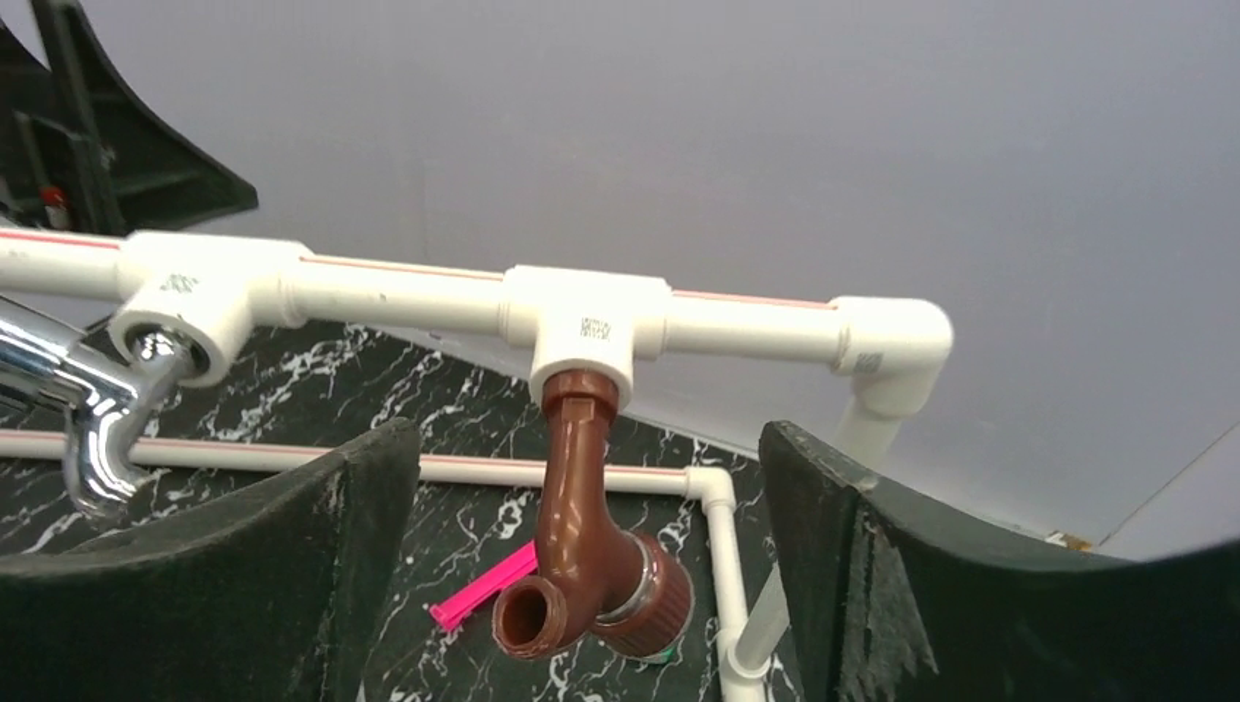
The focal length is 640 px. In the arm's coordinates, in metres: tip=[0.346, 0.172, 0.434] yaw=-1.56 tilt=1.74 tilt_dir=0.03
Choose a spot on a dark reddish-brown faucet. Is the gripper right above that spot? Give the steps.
Dark reddish-brown faucet: pixel (585, 540)
Spot straight below the gripper: (579, 543)
Gap right in the image ~ 0.002 m
Gap up in the image ~ 0.002 m
Image right, in the arm's axes = (cos(yaw), sin(yaw)) = (cos(-1.56), sin(-1.56)) = (0.011, -1.000)
Image up, in the arm's axes = (-sin(yaw), cos(yaw)) = (1.000, 0.011)
Move = gap right * image right + gap up * image up = 0.002 * (0.011, -1.000) + 0.002 * (1.000, 0.011) = (0.002, -0.002) m
New position = tip + move = (0.346, 0.172) + (0.002, -0.002) = (0.348, 0.170) m
Distance to move = sqrt(0.002**2 + (-0.002)**2) = 0.003 m
Lined up (within 0.02 m)? 0.003 < 0.02, so yes
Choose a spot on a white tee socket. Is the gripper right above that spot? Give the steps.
White tee socket: pixel (585, 329)
Spot straight below the gripper: (579, 543)
Gap right in the image ~ -0.001 m
Gap up in the image ~ 0.080 m
Image right, in the arm's axes = (cos(yaw), sin(yaw)) = (cos(-1.56), sin(-1.56)) = (0.011, -1.000)
Image up, in the arm's axes = (-sin(yaw), cos(yaw)) = (1.000, 0.011)
Move = gap right * image right + gap up * image up = -0.001 * (0.011, -1.000) + 0.080 * (1.000, 0.011) = (0.080, 0.002) m
New position = tip + move = (0.346, 0.172) + (0.080, 0.002) = (0.426, 0.174) m
Distance to move = sqrt(0.080**2 + 0.002**2) = 0.080 m
Lined up (within 0.02 m)? 0.080 >= 0.02, so no
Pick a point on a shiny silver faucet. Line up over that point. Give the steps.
Shiny silver faucet: pixel (89, 417)
Spot straight below the gripper: (579, 543)
Gap right in the image ~ -0.147 m
Gap up in the image ~ 0.031 m
Image right, in the arm's axes = (cos(yaw), sin(yaw)) = (cos(-1.56), sin(-1.56)) = (0.011, -1.000)
Image up, in the arm's axes = (-sin(yaw), cos(yaw)) = (1.000, 0.011)
Move = gap right * image right + gap up * image up = -0.147 * (0.011, -1.000) + 0.031 * (1.000, 0.011) = (0.029, 0.147) m
New position = tip + move = (0.346, 0.172) + (0.029, 0.147) = (0.375, 0.319) m
Distance to move = sqrt(0.029**2 + 0.147**2) = 0.150 m
Lined up before moving (within 0.02 m)? 0.150 >= 0.02, so no
